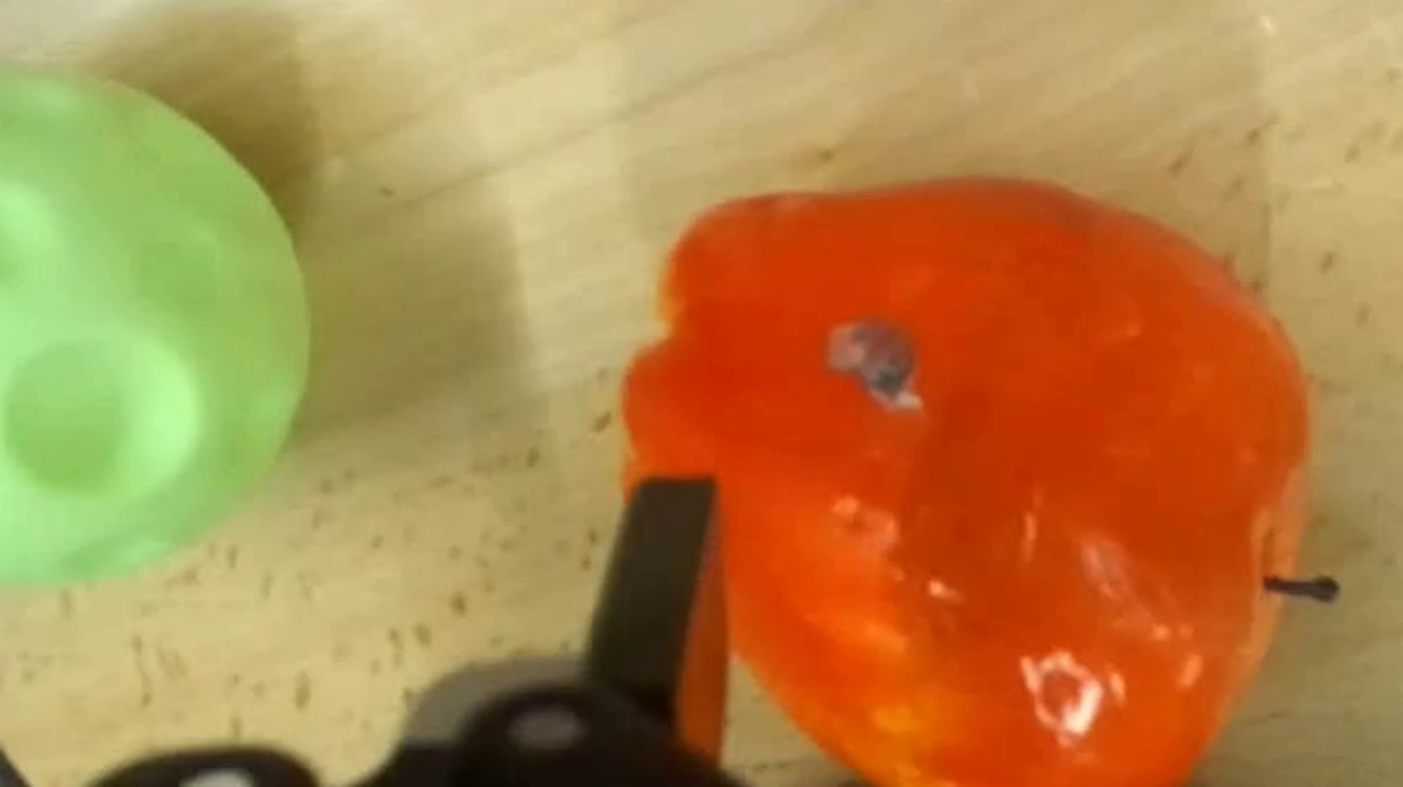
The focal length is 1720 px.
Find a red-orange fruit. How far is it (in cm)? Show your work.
Location: (976, 499)
Opposite edges: (630, 369), (1262, 598)
Apparent span = √((1262 − 630)² + (598 − 369)²) = 672 px
Actual span ≈ 7.6 cm
Distance = focal length × actual span / apparent span = 1720 × 7.6 / 672 = 19.5 cm
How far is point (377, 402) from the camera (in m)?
0.259
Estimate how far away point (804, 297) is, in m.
0.191
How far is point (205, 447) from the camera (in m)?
0.219
